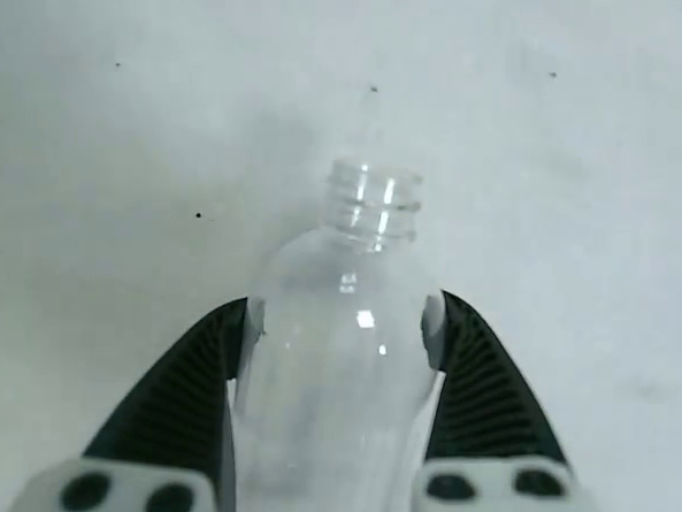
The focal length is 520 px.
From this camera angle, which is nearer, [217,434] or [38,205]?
[217,434]

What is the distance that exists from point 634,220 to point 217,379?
0.114 meters

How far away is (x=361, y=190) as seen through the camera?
0.133 m

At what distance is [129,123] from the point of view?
126mm

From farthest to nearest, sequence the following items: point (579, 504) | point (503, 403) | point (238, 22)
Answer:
1. point (238, 22)
2. point (503, 403)
3. point (579, 504)

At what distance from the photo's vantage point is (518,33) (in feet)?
0.408

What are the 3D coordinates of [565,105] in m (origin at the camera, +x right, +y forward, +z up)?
(0.056, 0.129, 0.038)

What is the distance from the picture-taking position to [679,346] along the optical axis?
0.150m

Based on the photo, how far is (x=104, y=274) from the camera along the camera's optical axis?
0.447ft

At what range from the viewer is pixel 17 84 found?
0.123m

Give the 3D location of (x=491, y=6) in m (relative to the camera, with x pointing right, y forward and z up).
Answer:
(0.035, 0.122, 0.059)

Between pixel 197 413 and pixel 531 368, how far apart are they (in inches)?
3.89

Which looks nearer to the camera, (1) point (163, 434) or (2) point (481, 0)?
(1) point (163, 434)

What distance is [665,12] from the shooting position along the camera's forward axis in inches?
4.87

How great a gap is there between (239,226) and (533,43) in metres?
0.085

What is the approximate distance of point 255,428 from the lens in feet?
0.490

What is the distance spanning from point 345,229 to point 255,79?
0.140ft

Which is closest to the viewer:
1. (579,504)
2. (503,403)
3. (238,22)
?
(579,504)

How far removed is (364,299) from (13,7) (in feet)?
0.353

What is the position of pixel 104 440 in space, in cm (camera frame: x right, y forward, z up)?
(-3.8, 8.3, -2.9)

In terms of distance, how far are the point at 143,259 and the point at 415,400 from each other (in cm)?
8.4

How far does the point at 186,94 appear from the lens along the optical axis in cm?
12.5

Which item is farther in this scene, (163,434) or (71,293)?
(71,293)
